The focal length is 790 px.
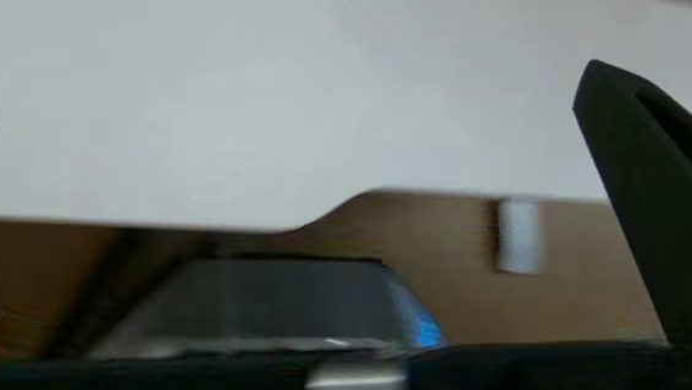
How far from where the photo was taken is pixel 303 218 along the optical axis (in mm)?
413

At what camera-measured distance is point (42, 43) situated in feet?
1.178

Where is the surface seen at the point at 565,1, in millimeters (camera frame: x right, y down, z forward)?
(136, -122, 507)

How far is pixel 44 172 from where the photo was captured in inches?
13.99

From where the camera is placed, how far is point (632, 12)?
1.740 feet

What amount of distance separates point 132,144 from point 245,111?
62 mm

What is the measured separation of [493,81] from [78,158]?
24.6 centimetres

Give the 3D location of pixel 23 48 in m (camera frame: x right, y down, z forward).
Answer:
(-0.154, -0.069, 0.355)

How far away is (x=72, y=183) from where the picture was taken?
361mm

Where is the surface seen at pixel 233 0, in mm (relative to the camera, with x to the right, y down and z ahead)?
(-60, -103, 406)

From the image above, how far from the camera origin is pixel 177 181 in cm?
38.4

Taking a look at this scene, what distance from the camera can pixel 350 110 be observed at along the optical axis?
0.432 metres

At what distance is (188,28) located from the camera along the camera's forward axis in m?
0.393

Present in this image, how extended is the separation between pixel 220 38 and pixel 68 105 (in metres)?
0.087

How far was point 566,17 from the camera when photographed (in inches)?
19.89
